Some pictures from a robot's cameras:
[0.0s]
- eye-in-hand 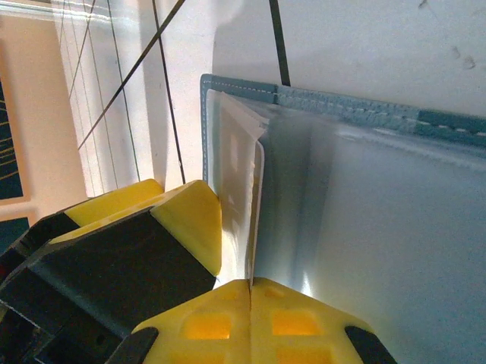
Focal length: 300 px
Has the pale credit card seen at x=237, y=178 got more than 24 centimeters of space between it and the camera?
no

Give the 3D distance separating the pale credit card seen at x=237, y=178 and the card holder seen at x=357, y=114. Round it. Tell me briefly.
About 5 centimeters apart.

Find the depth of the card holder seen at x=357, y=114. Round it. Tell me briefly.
Somewhere near 8 centimeters.

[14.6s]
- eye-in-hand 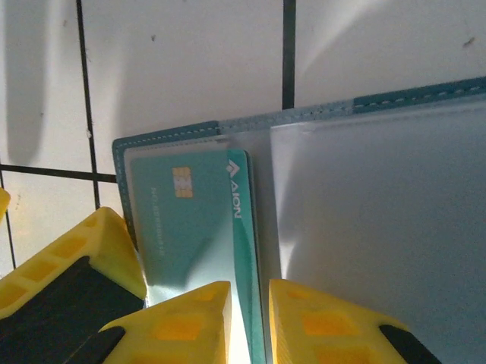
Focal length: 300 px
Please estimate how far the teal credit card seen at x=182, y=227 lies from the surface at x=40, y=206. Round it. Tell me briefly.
Roughly 12 centimeters in a straight line.

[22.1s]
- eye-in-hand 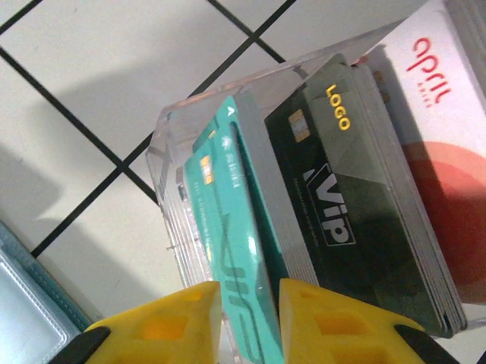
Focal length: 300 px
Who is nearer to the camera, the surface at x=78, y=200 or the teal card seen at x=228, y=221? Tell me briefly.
The teal card seen at x=228, y=221, by the look of it.

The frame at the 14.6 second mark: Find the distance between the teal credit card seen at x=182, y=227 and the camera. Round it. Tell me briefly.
About 11 centimeters from the camera.

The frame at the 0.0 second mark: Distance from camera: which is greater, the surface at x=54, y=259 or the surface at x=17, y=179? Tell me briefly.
The surface at x=17, y=179 is further.

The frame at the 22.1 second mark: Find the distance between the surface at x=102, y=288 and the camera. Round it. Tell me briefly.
It's about 14 centimeters away.

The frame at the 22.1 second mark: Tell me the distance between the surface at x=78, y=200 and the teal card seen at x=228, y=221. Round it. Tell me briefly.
Just about 9 centimeters.

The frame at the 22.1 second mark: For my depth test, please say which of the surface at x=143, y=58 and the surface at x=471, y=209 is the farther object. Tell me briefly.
That would be the surface at x=143, y=58.

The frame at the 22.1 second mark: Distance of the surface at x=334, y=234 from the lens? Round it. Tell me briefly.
11 centimeters, roughly.

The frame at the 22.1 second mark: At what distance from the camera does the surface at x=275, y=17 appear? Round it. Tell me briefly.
Around 17 centimeters.

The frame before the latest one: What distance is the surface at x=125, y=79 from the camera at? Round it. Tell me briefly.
It's about 13 centimeters away.

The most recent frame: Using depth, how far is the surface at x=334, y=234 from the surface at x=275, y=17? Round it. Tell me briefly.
Roughly 13 centimeters.

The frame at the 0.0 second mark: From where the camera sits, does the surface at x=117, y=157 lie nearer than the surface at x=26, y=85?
yes

